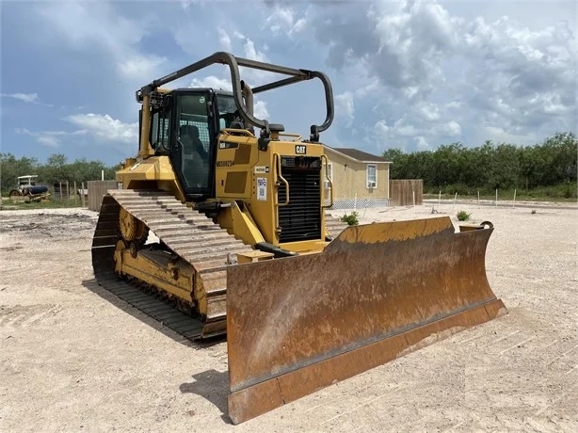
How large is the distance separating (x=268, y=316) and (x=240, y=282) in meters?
0.43

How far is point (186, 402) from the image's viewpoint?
3.75 metres

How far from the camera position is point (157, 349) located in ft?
16.1

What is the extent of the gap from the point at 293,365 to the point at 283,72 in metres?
3.91

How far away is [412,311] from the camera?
16.7ft

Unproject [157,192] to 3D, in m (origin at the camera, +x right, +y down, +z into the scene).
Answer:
(-1.85, -0.34, 6.93)

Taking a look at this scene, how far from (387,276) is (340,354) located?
1.05 meters

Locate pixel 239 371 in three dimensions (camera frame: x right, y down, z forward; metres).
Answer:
(-0.37, 1.15, 3.66)

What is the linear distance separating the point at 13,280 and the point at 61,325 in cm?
315

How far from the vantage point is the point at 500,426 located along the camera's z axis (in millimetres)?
3344

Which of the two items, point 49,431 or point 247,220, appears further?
point 247,220

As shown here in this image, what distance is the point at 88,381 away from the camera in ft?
13.7

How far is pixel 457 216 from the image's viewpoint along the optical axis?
20266 mm

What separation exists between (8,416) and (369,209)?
81.4ft

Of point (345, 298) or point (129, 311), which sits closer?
point (345, 298)

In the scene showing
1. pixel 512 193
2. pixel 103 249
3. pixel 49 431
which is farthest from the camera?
pixel 512 193

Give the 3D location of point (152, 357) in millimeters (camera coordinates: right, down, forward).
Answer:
(-1315, 1351, 4719)

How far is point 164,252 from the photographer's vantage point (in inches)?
259

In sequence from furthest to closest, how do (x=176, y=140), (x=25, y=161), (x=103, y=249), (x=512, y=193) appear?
(x=25, y=161) → (x=512, y=193) → (x=103, y=249) → (x=176, y=140)

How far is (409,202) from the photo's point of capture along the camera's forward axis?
3123 centimetres

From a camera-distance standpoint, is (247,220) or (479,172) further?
(479,172)

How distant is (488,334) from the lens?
17.3 ft

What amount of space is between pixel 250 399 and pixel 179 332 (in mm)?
1940
